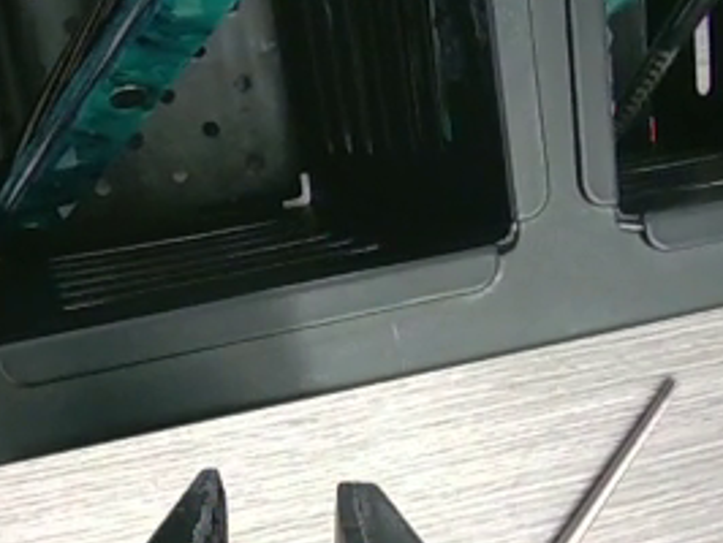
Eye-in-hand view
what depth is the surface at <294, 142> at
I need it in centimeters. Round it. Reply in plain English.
Somewhere near 25 centimetres.
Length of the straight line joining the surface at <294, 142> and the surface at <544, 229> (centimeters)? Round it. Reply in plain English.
11 centimetres
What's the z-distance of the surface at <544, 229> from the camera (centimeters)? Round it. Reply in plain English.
15 centimetres.
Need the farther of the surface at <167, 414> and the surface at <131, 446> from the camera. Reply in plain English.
The surface at <131, 446> is further away.
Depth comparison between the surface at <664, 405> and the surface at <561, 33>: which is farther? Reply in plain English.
the surface at <664, 405>
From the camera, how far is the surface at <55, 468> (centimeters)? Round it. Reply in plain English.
It's roughly 26 centimetres from the lens.
